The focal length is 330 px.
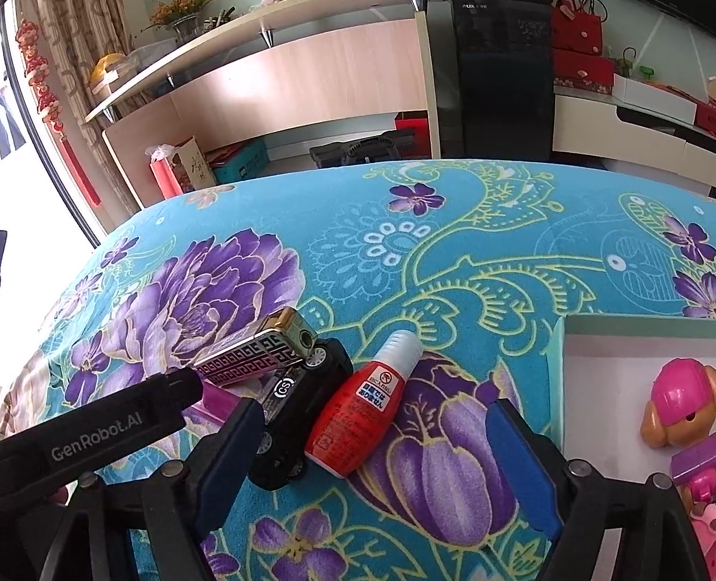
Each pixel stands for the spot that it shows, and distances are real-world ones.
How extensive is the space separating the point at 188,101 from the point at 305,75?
0.61 metres

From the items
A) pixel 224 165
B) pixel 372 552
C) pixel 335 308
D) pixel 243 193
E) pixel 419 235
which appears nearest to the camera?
pixel 372 552

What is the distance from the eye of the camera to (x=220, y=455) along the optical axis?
7.2 cm

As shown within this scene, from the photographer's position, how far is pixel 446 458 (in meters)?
0.12

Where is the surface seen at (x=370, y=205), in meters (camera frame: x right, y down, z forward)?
(0.009, -0.068, 0.251)

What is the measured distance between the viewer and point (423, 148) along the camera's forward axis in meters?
1.21

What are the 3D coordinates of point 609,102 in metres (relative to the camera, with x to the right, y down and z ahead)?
(0.890, -0.712, 0.755)

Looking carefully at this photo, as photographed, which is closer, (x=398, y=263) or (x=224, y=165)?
(x=398, y=263)

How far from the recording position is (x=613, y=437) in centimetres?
9.9

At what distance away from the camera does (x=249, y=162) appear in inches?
56.97

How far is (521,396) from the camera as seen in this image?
5.15 inches

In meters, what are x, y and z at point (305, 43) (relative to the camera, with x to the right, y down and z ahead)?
(-0.216, -0.976, 0.989)

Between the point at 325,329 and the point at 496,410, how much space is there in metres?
0.11

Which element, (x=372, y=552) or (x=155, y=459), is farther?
(x=155, y=459)

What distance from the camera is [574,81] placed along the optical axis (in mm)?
856

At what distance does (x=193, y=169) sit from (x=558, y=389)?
1424 mm

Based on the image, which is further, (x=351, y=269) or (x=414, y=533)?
(x=351, y=269)

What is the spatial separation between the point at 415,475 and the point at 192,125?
173.0 centimetres

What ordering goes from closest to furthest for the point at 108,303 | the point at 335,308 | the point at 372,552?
1. the point at 372,552
2. the point at 335,308
3. the point at 108,303

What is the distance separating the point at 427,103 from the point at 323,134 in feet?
2.82

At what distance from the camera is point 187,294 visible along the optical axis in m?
0.23

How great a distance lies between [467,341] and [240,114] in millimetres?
1514

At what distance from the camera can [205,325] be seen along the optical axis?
205mm
